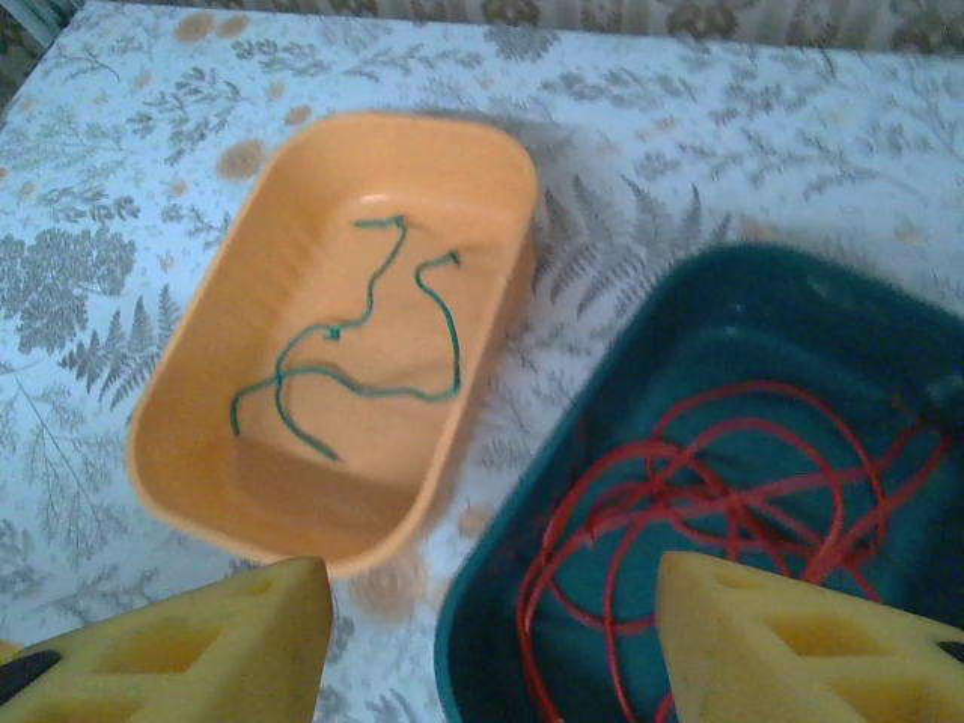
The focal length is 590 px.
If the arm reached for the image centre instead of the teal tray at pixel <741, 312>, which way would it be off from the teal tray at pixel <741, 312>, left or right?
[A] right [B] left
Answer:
B
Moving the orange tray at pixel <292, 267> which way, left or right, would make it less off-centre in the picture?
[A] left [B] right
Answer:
B
